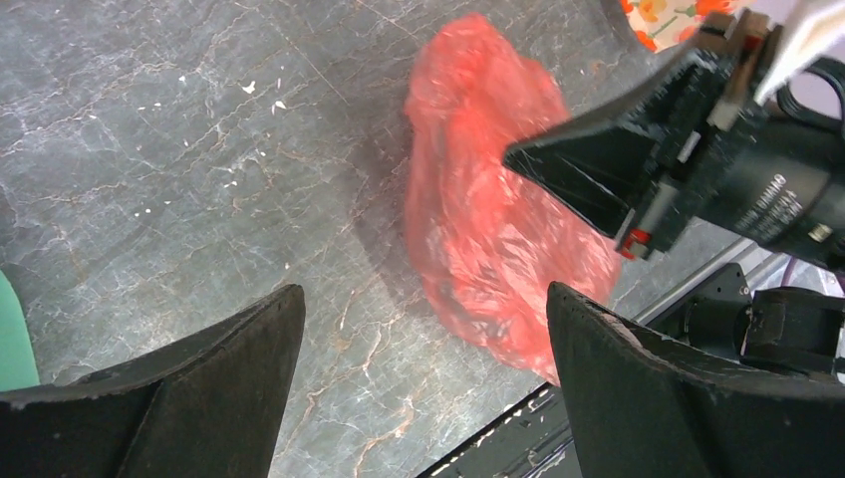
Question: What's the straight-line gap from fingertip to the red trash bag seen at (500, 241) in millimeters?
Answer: 159 millimeters

